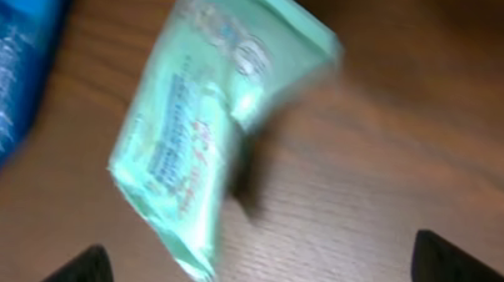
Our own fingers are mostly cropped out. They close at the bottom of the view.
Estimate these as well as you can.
Prompt: How far does the arm still need to advance before the fingertips are even with the blue packet at pixel (x=11, y=0) (millimeters)? Return JSON.
Response: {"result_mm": 138}

Prompt: Exercise: find the lateral displacement from the fingertips to the teal packet at pixel (x=243, y=45). I need it in millimeters. Return JSON. Use signs: + is left.
Response: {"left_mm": 3}

Prompt: Give me the side offset to the blue packet at pixel (x=11, y=0), measured from the fingertips. I need it in millimeters. Return JSON. Count left as positive.
Response: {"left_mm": 121}

Prompt: fingertips to the teal packet at pixel (x=243, y=45), forward component along the tool axis only (millimeters)? Return JSON.
Response: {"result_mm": 75}

Prompt: Which vertical way does the arm shift, in its camera's picture, to aim straight at the blue packet at pixel (x=11, y=0)? Return JSON.
Response: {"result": "up"}

